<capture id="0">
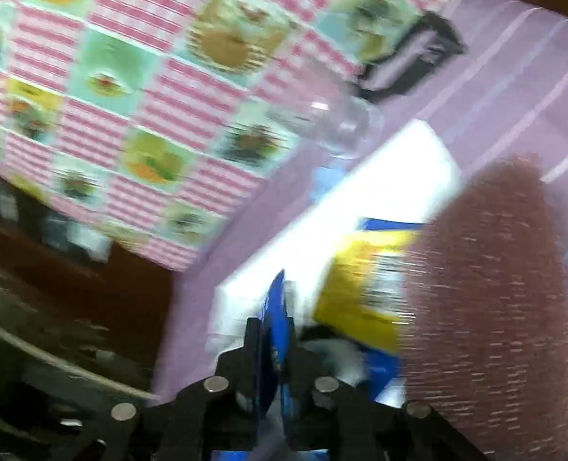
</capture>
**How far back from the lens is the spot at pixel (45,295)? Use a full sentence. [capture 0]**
The spot at pixel (45,295) sits 91.5 centimetres from the camera.

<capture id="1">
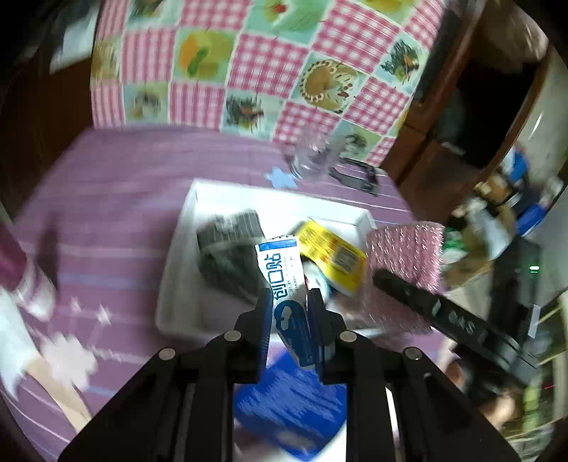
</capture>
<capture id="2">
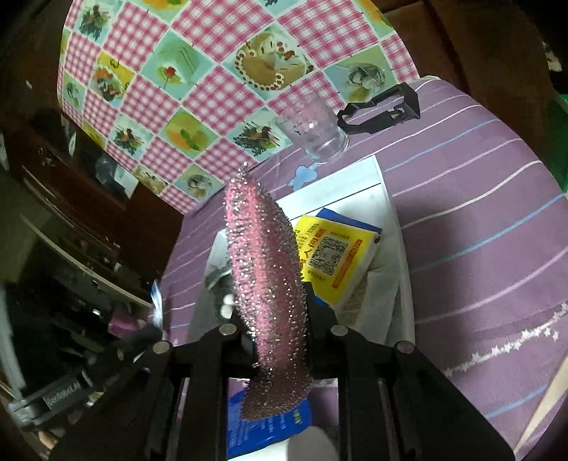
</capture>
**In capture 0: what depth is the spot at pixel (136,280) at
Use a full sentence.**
Seen from the camera, the spot at pixel (136,280) lies at a depth of 81.7 centimetres.

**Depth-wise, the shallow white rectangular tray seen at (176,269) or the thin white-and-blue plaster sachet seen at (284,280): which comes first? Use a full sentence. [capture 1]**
The nearer to the camera, of the shallow white rectangular tray seen at (176,269) and the thin white-and-blue plaster sachet seen at (284,280), is the thin white-and-blue plaster sachet.

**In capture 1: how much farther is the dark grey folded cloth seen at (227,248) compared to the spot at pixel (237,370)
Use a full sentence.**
Depth-wise, the dark grey folded cloth seen at (227,248) exceeds the spot at pixel (237,370) by 14.4 centimetres.

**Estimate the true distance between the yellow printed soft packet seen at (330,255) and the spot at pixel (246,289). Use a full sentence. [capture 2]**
The spot at pixel (246,289) lies at a distance from the yellow printed soft packet seen at (330,255) of about 12.6 centimetres.

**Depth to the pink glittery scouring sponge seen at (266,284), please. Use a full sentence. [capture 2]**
The pink glittery scouring sponge seen at (266,284) is at a depth of 6.7 centimetres.

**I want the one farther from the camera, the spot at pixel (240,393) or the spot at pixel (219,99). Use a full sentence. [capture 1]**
For the spot at pixel (240,393) versus the spot at pixel (219,99), the deeper object is the spot at pixel (219,99).

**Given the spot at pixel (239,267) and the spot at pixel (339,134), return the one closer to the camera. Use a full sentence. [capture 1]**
In the comparison between the spot at pixel (239,267) and the spot at pixel (339,134), the closer to the camera is the spot at pixel (239,267).

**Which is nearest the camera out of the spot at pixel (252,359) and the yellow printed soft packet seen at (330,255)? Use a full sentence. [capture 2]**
Between the yellow printed soft packet seen at (330,255) and the spot at pixel (252,359), the nearer to the camera turns out to be the spot at pixel (252,359).

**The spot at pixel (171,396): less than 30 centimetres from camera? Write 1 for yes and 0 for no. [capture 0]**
0

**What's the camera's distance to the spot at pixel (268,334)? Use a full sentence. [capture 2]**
The spot at pixel (268,334) lies at roughly 6.5 centimetres from the camera.

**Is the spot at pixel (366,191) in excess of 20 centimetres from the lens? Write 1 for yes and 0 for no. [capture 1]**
1

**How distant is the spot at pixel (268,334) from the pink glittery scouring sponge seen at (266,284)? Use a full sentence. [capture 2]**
The distance of the pink glittery scouring sponge seen at (266,284) from the spot at pixel (268,334) is about 1.7 centimetres.

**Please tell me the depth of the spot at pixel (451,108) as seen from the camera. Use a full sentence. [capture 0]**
From the lens, the spot at pixel (451,108) is about 20.0 centimetres away.

